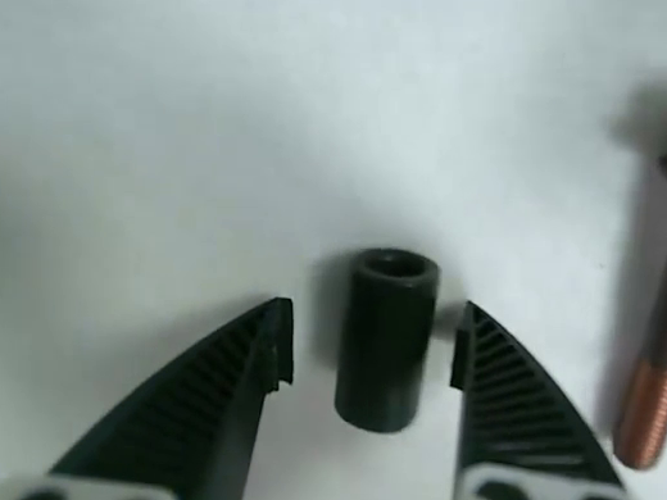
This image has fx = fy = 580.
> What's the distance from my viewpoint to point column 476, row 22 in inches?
4.3 inches
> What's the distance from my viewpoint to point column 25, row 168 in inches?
4.7 inches
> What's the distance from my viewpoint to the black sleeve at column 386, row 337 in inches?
4.7 inches
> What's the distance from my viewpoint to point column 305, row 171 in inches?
4.7 inches
